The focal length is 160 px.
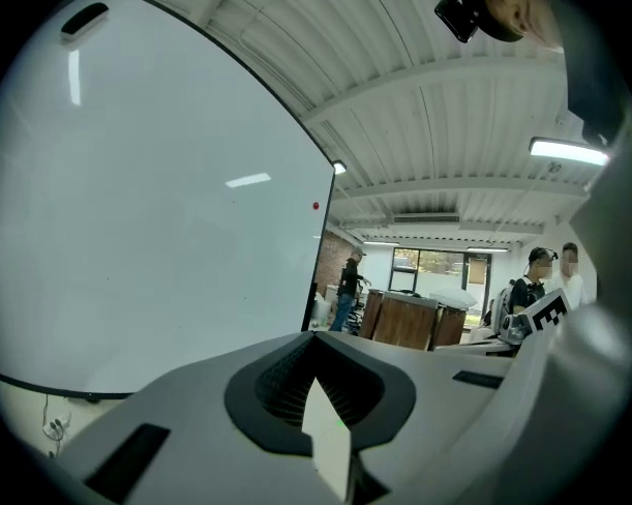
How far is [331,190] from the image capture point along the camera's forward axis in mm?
728

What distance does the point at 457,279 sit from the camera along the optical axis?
13.310ft

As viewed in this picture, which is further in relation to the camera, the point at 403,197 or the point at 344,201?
the point at 344,201

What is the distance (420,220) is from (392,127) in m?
2.214

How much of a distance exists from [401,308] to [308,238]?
1853 mm

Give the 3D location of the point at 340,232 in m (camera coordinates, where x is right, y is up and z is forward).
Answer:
(0.782, 0.639, 4.867)

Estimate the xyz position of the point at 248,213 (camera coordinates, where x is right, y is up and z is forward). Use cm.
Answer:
(-18.2, 10.5, 39.8)

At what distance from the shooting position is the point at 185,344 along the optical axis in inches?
10.65

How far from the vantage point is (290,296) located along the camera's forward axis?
1.864 ft

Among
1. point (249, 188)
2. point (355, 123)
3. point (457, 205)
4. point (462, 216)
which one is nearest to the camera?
point (249, 188)

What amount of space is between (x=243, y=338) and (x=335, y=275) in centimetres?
494.4

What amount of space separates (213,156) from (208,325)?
0.404 metres

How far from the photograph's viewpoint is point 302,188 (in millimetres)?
562

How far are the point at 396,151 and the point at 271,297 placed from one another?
7.741 ft

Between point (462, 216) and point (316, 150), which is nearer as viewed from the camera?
point (316, 150)

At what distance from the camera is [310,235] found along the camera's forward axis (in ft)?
2.072

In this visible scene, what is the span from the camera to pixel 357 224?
435.2 cm

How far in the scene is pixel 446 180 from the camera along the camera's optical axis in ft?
6.326

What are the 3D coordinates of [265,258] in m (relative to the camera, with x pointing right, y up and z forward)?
(-0.153, -0.017, 0.461)

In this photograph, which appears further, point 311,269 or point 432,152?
point 432,152

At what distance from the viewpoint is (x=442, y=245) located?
4.227 metres

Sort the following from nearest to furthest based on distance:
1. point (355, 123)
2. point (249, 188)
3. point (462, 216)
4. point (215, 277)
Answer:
point (215, 277) < point (249, 188) < point (355, 123) < point (462, 216)

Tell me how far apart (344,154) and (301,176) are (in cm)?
200.7
